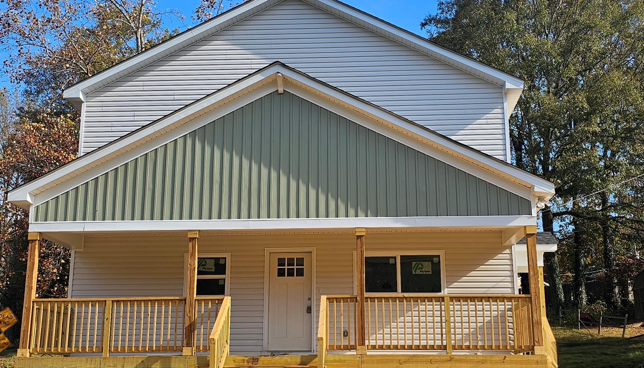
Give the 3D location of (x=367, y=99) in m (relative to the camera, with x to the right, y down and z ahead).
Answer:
(1.06, -2.00, 15.03)

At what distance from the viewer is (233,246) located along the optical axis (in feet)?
45.0

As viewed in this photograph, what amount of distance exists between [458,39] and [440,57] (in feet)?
69.0

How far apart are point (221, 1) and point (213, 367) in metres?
21.8

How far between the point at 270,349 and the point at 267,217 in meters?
3.47

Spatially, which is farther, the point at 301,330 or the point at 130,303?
the point at 301,330

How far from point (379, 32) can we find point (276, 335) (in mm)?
7552

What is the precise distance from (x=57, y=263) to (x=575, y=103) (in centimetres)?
2312

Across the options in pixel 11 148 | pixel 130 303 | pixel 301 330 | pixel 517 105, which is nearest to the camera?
pixel 130 303

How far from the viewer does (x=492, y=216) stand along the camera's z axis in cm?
1116

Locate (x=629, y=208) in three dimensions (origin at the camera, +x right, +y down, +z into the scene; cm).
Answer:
(1465, 120, 3054)

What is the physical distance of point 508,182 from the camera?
11.3 meters

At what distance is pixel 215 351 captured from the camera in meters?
10.1

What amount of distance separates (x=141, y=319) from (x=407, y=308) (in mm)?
5532

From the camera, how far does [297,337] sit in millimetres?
13285

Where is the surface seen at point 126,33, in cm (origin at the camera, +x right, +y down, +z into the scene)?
(-892, -688, 2887)

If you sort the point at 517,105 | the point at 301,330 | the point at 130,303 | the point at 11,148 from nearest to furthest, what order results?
the point at 130,303 < the point at 301,330 < the point at 11,148 < the point at 517,105

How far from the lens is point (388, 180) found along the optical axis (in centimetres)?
1150

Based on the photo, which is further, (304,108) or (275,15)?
(275,15)

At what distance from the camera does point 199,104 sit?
11.6 metres

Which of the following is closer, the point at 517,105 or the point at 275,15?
the point at 275,15

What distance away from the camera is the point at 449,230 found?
12.9 metres

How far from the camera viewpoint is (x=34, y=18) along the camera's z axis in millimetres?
24976
